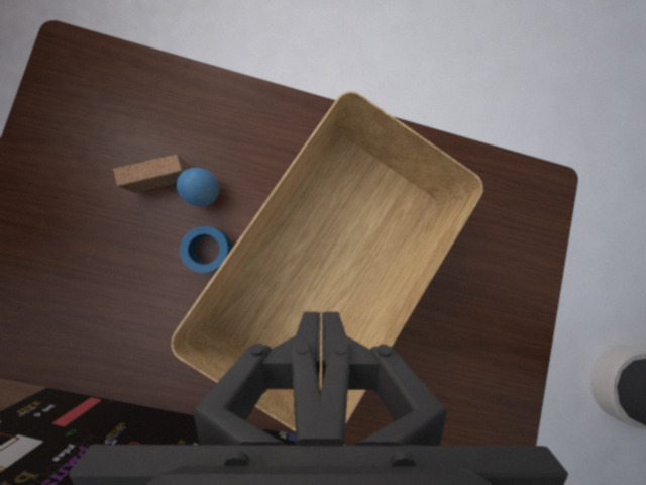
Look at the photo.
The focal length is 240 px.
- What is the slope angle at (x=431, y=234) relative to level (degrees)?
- about 90 deg
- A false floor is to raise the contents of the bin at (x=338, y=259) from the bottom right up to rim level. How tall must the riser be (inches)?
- about 3 inches
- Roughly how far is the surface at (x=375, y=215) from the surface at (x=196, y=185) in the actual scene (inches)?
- about 8 inches
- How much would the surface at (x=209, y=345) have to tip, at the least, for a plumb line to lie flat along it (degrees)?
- about 0 deg
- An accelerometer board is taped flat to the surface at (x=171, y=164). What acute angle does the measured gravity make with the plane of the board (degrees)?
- about 90 deg
